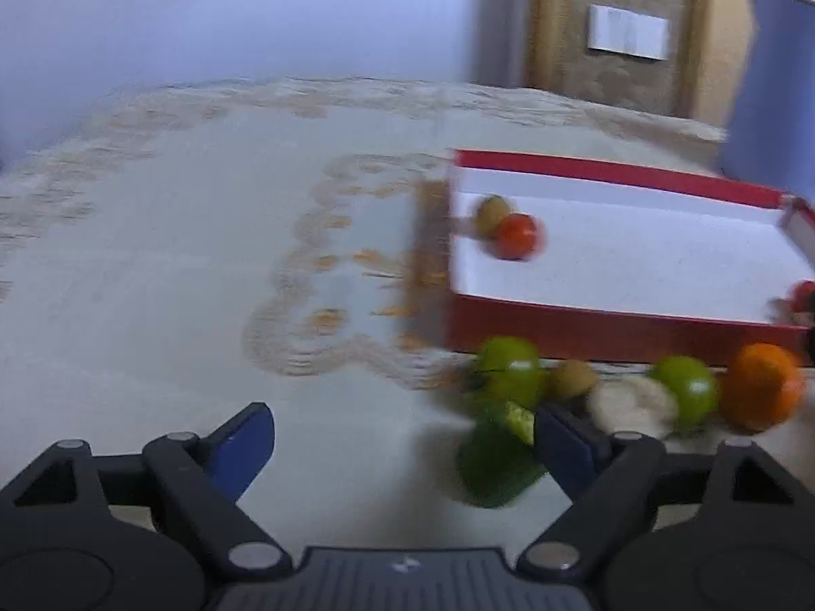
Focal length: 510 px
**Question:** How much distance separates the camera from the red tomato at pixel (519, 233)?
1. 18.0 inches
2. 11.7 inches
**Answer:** 2. 11.7 inches

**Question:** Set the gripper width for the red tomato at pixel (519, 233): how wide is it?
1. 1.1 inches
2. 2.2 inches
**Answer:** 1. 1.1 inches

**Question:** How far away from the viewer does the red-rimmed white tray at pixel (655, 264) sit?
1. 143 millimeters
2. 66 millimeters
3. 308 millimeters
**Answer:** 3. 308 millimeters

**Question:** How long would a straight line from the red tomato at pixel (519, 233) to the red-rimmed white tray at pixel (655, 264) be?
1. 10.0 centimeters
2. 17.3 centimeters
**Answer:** 1. 10.0 centimeters

